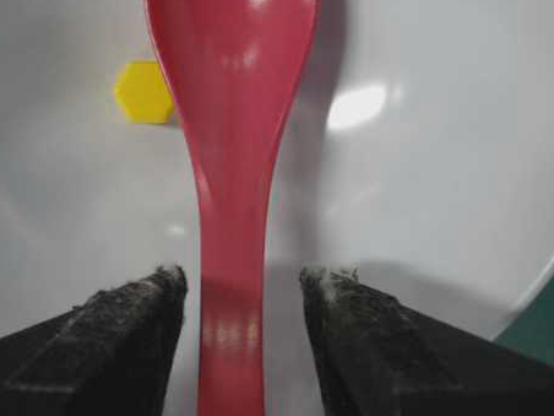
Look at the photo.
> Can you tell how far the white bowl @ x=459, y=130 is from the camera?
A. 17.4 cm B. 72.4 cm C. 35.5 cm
A
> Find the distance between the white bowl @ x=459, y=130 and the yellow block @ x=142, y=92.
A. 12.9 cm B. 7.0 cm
B
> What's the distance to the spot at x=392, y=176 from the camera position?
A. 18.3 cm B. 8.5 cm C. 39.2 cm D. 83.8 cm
A
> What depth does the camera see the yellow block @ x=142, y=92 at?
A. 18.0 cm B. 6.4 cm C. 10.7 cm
A
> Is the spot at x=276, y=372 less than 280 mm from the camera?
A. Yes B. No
A
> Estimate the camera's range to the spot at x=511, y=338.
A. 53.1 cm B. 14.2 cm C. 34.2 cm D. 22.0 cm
D
